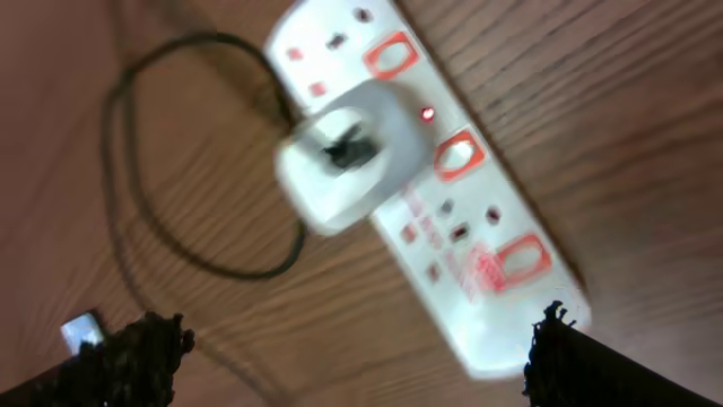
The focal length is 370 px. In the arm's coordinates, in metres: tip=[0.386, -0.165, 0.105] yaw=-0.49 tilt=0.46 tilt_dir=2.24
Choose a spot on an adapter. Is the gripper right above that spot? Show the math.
Adapter: at (339, 158)
Spot straight below the gripper: (437, 231)
Gap right in the picture ≈ -0.035 m
Gap up in the picture ≈ 0.037 m
Picture right, in the arm's axes = (cos(yaw), sin(yaw)) = (cos(-0.49), sin(-0.49)) = (0.882, -0.471)
Picture up, in the arm's axes = (-sin(yaw), cos(yaw)) = (0.471, 0.882)
Move = gap right × picture right + gap up × picture up = -0.035 × (0.882, -0.471) + 0.037 × (0.471, 0.882) = (-0.013, 0.049) m
New position = tip + move = (0.386, -0.165) + (-0.013, 0.049) = (0.373, -0.116) m
Distance to move = √((-0.013)² + 0.049²) = 0.051 m
Lined up (within 0.02 m)? 0.051 ≥ 0.02, so no
